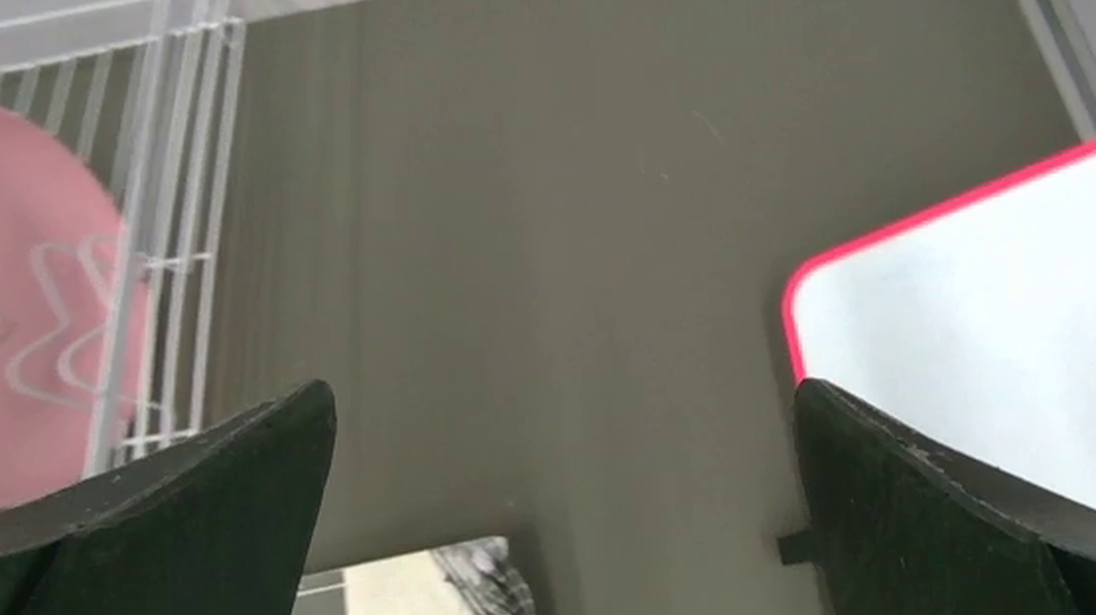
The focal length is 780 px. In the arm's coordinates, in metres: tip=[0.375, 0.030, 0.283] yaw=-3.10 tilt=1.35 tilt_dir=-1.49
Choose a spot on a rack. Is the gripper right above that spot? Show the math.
Rack: at (170, 205)
Going straight down, the gripper lands at: (649, 569)
Error right in the picture ≈ -0.294 m
Error up in the picture ≈ 0.219 m
Picture right, in the arm's axes = (cos(yaw), sin(yaw)) = (cos(-3.10), sin(-3.10)) = (-0.999, -0.042)
Picture up, in the arm's axes = (-sin(yaw), cos(yaw)) = (0.042, -0.999)
Move = error right × picture right + error up × picture up = -0.294 × (-0.999, -0.042) + 0.219 × (0.042, -0.999) = (0.303, -0.206) m
Goal = tip + move = (0.375, 0.030) + (0.303, -0.206) = (0.678, -0.176) m
Length of the move = √(0.303² + (-0.206)²) = 0.366 m
Lined up (within 0.02 m)? 0.366 ≥ 0.02, so no
